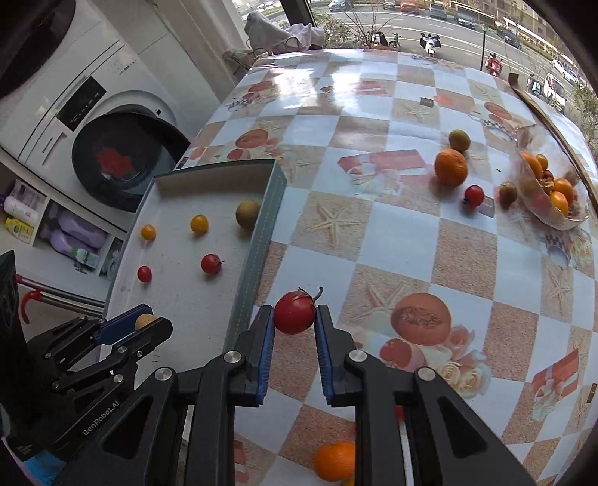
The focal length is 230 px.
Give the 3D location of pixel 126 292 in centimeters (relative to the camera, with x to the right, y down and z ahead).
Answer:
(-23.2, 5.1, 25.6)

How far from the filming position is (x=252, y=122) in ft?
1.01

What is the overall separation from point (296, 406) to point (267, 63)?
60.6 cm

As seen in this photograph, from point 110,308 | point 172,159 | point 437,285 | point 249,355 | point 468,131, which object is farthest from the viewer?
point 172,159

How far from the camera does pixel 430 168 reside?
0.20 metres

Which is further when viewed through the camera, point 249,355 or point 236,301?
point 236,301

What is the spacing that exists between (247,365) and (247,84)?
1.654 feet

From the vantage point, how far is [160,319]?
148 millimetres

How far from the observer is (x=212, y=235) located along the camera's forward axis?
0.800 feet

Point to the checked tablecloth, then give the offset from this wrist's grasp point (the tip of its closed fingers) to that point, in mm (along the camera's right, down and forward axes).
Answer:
(378, 232), offset (74, -57, 64)

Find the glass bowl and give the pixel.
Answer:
(549, 221)

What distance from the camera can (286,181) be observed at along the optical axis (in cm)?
24.4

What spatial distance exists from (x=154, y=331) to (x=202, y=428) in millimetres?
124

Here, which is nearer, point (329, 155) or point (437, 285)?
point (437, 285)

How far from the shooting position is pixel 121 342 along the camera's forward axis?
0.12m

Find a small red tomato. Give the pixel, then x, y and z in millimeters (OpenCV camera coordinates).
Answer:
(474,195), at (165, -55, 157)

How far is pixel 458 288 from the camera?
0.504 feet

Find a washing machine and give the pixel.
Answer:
(93, 123)

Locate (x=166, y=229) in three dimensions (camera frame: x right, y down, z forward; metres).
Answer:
(-0.172, -0.036, 0.276)

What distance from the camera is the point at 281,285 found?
0.667 ft

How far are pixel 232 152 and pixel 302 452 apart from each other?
1.186 feet
